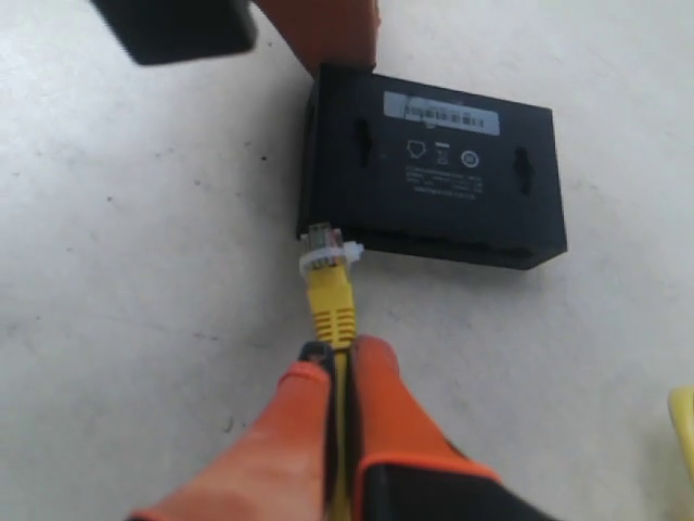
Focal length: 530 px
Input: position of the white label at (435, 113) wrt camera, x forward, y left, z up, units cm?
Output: (17.1, -2.9, 4.0)
